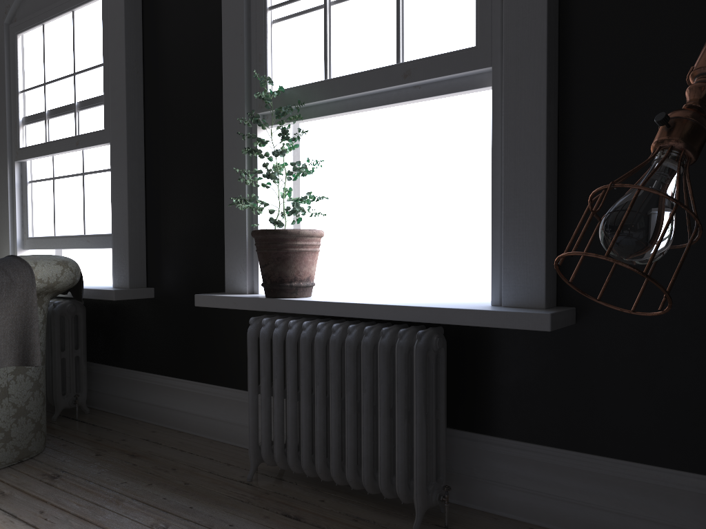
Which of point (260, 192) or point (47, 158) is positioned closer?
point (260, 192)

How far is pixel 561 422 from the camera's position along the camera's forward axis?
98.7 inches

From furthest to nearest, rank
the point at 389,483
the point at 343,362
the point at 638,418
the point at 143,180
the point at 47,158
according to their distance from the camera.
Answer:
the point at 47,158, the point at 143,180, the point at 343,362, the point at 389,483, the point at 638,418

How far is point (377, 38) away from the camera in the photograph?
9.45 ft

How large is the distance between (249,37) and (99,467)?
2.46 m

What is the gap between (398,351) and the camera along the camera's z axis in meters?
2.50

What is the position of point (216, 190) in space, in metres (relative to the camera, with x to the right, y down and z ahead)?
(-0.83, -0.52, 3.71)

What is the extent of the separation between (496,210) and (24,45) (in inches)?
168

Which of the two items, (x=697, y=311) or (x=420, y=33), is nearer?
(x=697, y=311)

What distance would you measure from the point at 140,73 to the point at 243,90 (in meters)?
1.15

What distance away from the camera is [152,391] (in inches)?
162

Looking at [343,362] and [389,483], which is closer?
[389,483]

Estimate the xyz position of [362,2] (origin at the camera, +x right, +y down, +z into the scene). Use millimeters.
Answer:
(48, -1313, 2923)

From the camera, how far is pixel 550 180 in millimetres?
2411

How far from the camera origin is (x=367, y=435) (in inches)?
103

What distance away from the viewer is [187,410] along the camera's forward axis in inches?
153

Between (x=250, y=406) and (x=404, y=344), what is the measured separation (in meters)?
0.96

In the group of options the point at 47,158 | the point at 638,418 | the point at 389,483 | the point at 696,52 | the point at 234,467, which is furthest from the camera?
the point at 47,158

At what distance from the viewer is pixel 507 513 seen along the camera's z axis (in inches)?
103

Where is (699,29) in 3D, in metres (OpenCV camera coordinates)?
(1.23, -0.88, 2.17)

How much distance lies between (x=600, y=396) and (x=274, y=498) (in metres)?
1.51

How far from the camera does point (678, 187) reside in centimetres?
90

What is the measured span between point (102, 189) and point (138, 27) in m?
1.15
